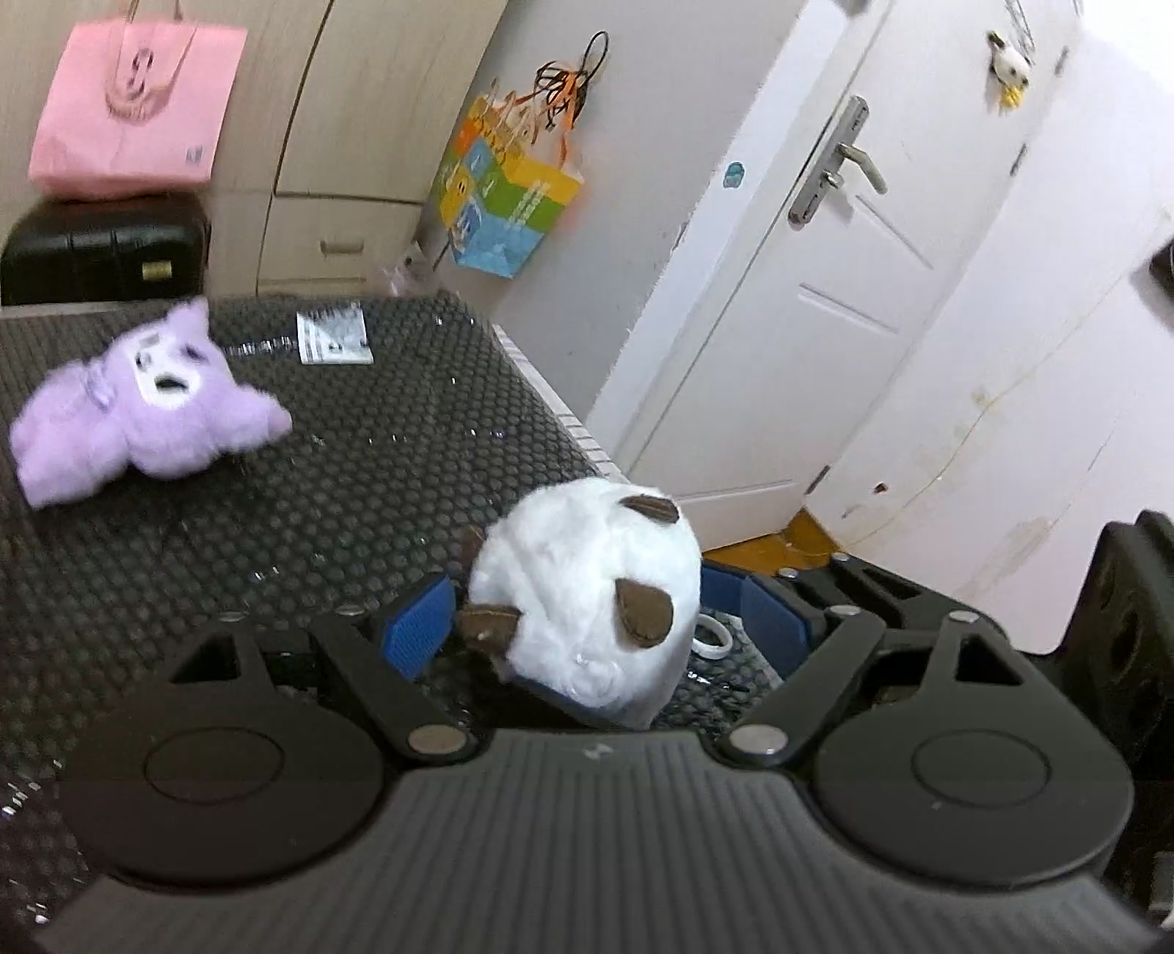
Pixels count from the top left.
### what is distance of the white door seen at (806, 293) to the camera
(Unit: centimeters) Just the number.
83.7

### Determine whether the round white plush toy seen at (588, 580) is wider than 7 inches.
No.

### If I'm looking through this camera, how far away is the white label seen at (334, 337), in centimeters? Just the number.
26.8

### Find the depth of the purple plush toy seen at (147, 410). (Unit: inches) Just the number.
5.6

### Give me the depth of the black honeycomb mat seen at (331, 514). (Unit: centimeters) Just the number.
19.1

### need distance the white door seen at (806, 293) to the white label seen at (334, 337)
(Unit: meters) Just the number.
0.779

